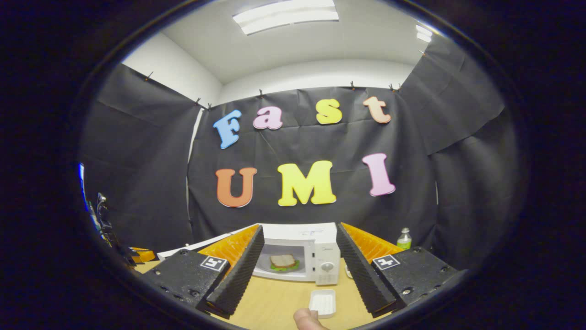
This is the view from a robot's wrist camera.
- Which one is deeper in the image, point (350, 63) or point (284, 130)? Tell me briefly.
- Out of point (284, 130) and point (350, 63), the one further from the camera is point (350, 63).
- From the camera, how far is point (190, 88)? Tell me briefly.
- Measured from the camera, point (190, 88) is 1315 millimeters away.
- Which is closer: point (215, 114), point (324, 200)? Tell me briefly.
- Depth-wise, of point (215, 114) and point (324, 200), the nearer is point (324, 200).
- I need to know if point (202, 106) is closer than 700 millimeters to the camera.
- no
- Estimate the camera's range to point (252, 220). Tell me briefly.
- The distance between the lens and point (252, 220) is 848 millimeters.
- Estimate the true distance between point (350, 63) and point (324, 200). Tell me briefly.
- In the real scene, point (350, 63) and point (324, 200) are separated by 2178 millimeters, point to point.
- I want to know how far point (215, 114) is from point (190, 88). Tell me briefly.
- The actual distance between point (215, 114) and point (190, 88) is close to 965 millimeters.
